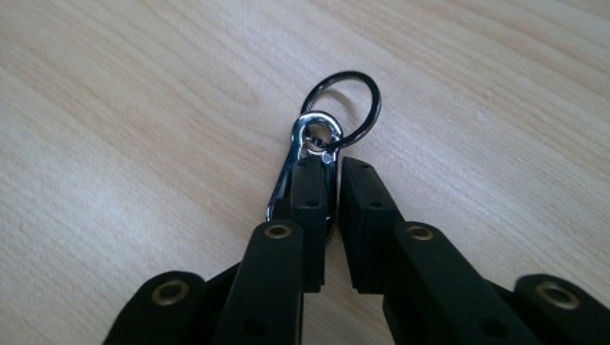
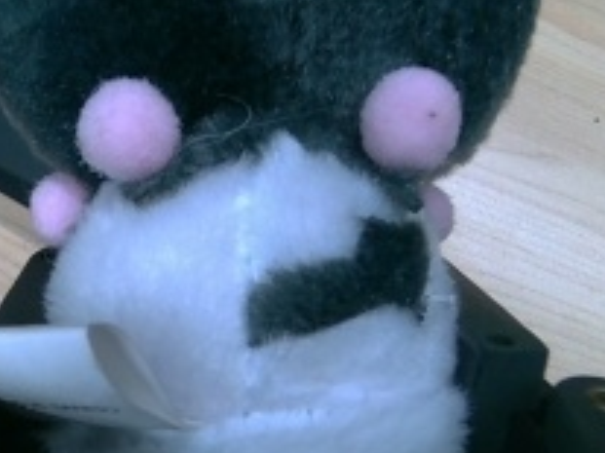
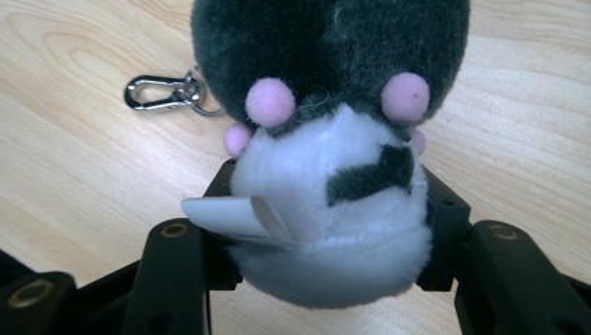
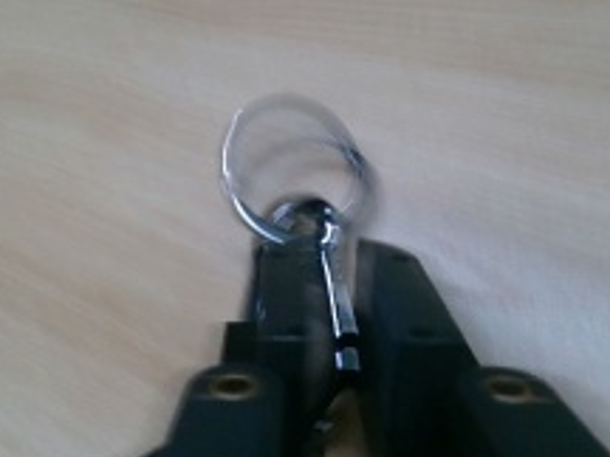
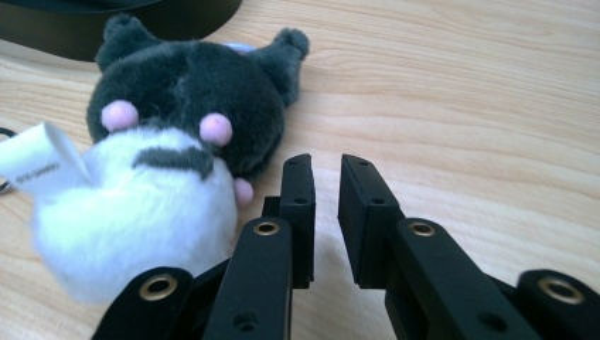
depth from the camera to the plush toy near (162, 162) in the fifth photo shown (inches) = 3.3
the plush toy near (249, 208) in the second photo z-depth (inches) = 2.6
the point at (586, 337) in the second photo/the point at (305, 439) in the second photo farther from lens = point at (586, 337) in the second photo
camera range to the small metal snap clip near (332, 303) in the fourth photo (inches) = 3.5
